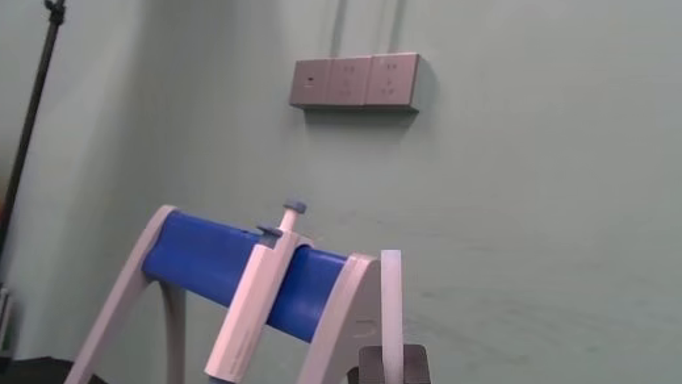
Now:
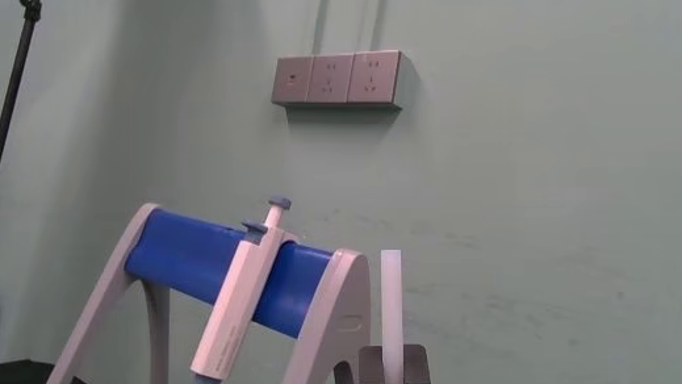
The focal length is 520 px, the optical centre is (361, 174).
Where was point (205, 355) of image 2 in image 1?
[219, 358]
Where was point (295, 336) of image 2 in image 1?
[308, 340]
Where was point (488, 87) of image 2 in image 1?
[506, 90]
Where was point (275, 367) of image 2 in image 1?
[290, 369]
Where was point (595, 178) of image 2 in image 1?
[616, 183]
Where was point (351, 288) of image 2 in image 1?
[365, 293]
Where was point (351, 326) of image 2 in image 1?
[365, 331]
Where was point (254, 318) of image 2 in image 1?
[268, 322]
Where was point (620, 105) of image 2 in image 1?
[642, 109]
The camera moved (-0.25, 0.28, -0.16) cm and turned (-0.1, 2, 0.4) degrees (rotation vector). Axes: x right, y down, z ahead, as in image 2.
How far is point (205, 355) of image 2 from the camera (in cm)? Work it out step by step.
In image 1: (219, 358)
Lens distortion: small
Corrected for the turn = (219, 358) rotated by (0.1, -2, -0.4) degrees = (201, 360)
Parallax in y = 360 - 355 = 5 px, too small to triangulate
Depth ≈ 37.2 cm
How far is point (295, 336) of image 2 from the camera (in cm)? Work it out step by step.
In image 1: (308, 340)
Lens distortion: small
Corrected for the turn = (308, 340) rotated by (0.1, -2, -0.4) degrees = (291, 340)
Parallax in x = 291 - 295 = -4 px, too small to triangulate
Depth ≈ 37.5 cm
